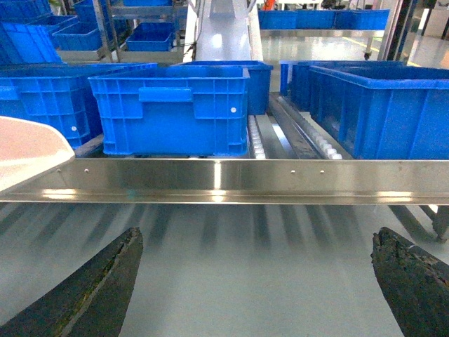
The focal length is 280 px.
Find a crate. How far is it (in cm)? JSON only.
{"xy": [172, 110], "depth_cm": 55.5}
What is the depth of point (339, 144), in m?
0.697
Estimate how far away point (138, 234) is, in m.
0.097
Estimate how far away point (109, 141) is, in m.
0.588
